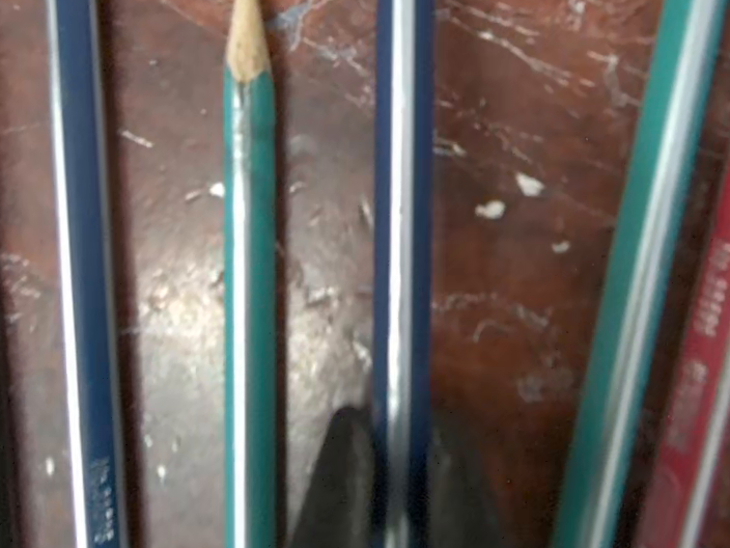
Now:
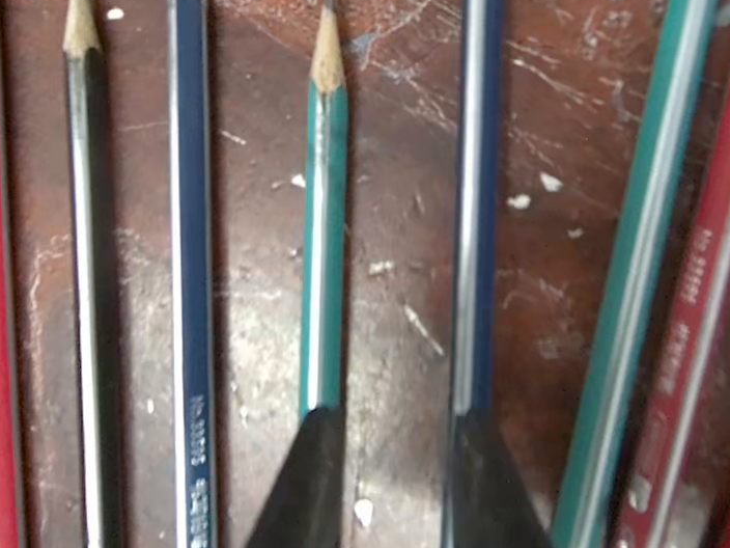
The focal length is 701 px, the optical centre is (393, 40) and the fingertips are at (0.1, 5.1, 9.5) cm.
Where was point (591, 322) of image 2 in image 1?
[582, 356]
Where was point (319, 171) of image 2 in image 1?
[240, 179]
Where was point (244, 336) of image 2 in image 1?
[158, 382]
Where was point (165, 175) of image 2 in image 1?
[51, 187]
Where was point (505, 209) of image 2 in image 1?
[472, 219]
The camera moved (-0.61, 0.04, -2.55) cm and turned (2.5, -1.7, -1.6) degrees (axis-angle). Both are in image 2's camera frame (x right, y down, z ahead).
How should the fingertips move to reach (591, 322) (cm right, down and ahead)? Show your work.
In image 1: (582, 356)
Lens distortion: small
With the camera's turn undone = (582, 356) rotated by (-2.5, 1.7, 1.6) degrees = (599, 402)
Shift in y = 402 − 322 = 80 px
Pixels from centre = 402 − 40 = 362 px
Depth = (focal length × move down − pixels from centre × move ahead) ÷ shift = (701 × 0.04 − 362 × (-2.55)) ÷ 80 = (28.04 − (-923.1)) ÷ 80 = 951.14 ÷ 80 = 11.9 cm
Right of the camera ≈ 3.4 cm
Down from the camera ≈ 4.5 cm
Offset = (right, down, depth) − fingertips = (3.4, 4.5, 11.9) − (0.1, 5.1, 9.5) = (3.3, -0.6, 2.4) cm
If I closed now, would that point be between the fingertips? no
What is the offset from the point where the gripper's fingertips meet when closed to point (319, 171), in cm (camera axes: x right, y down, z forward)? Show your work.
In image 1: (240, 179)
Lens distortion: small
With the camera's turn undone = (240, 179) rotated by (-2.5, 1.7, 1.6) degrees = (256, 206)
Shift in x = 256 − 319 = -63 px
Pixels from centre = 256 − 393 = -137 px
Depth = (focal length × move right − pixels from centre × move ahead) ÷ shift = (701 × (-0.61) − (-137) × (-2.55)) ÷ (-63) = (-427.61 − 349.35) ÷ (-63) = -776.96 ÷ (-63) = 12.3 cm
Right of the camera = (x − centre x) × depth ÷ focal length = (319 − 393) × 12.3 ÷ 701 = -1.3 cm
Down from the camera = (y − centre y) × depth ÷ focal length = (171 − 40) × 12.3 ÷ 701 = 2.3 cm
Offset = (right, down, depth) − fingertips = (-1.3, 2.3, 12.3) − (0.1, 5.1, 9.5) = (-1.4, -2.8, 2.8) cm
If I closed now, would that point be between the fingertips? no
